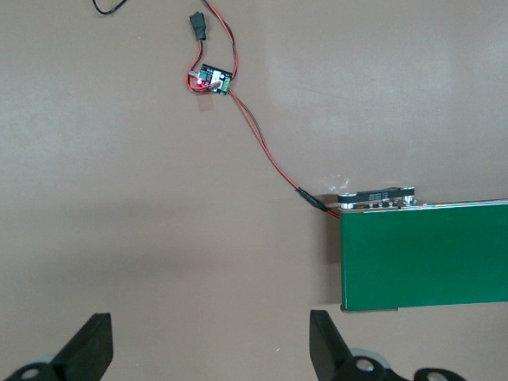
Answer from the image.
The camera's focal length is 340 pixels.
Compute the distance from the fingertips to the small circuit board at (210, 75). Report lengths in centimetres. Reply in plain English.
Roughly 42.2 cm.
